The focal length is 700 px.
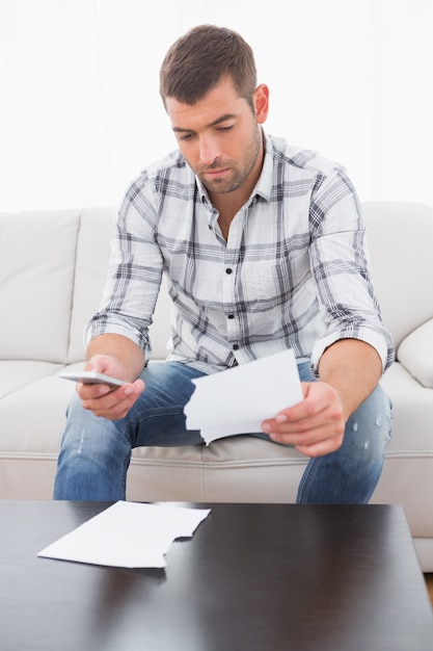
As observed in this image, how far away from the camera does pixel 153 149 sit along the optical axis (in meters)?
2.71

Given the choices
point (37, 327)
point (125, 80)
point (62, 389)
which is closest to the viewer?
point (62, 389)

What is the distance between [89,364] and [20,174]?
6.14ft

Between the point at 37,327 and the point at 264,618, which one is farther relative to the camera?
the point at 37,327

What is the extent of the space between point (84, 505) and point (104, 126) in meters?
2.05

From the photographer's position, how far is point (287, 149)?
152 centimetres

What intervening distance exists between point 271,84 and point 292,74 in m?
0.08

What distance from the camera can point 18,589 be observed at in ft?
2.48

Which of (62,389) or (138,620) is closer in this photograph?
(138,620)

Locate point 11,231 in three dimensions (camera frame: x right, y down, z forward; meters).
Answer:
(-0.67, -0.31, 2.29)

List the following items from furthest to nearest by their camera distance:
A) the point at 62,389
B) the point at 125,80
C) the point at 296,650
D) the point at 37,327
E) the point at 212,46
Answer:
1. the point at 125,80
2. the point at 37,327
3. the point at 62,389
4. the point at 212,46
5. the point at 296,650

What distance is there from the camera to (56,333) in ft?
6.98

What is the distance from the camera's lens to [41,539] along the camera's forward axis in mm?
886

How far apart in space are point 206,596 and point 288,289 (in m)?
0.86

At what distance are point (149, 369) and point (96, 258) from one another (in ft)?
2.57

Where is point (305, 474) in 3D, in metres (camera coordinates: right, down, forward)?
(0.16, 0.26, 1.22)

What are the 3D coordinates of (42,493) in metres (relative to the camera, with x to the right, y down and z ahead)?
(-0.39, 0.37, 1.55)

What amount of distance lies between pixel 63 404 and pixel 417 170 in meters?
1.63

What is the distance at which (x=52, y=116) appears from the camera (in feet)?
9.19

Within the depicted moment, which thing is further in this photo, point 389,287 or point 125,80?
point 125,80

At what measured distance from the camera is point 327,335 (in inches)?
49.4

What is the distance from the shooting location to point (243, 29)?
2.57 metres

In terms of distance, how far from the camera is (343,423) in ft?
3.20
